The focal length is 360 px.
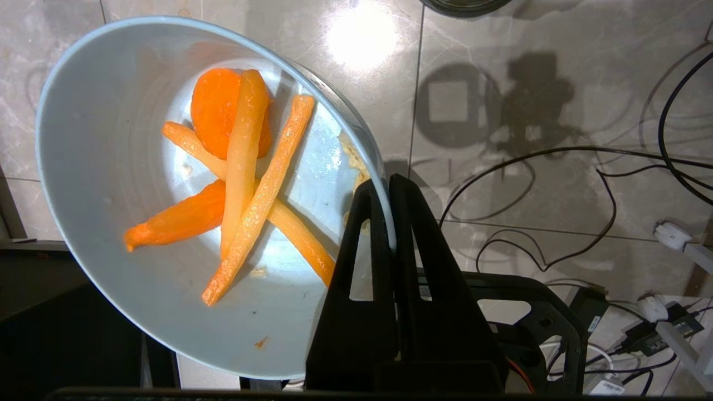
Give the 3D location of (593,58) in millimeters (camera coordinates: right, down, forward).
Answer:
(378, -232, 575)

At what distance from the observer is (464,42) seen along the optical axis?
59.8cm

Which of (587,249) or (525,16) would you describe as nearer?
(525,16)

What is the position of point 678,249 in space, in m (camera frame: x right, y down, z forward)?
(0.559, 0.082, 0.624)

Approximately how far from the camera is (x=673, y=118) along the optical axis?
0.59 meters

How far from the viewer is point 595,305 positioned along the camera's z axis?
0.70m

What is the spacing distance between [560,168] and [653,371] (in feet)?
1.73

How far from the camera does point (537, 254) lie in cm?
71.6

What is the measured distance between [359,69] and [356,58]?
0.063 ft

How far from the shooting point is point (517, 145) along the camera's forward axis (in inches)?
25.33

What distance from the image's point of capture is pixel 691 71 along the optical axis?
0.54 meters

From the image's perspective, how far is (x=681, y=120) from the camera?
1.921 feet

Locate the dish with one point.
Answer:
(140, 222)

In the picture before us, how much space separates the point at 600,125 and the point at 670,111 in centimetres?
10.4

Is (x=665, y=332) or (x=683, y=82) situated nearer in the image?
(x=683, y=82)

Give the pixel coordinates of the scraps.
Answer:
(244, 178)

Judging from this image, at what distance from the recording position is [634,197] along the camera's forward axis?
645 millimetres

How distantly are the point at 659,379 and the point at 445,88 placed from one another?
2.600ft
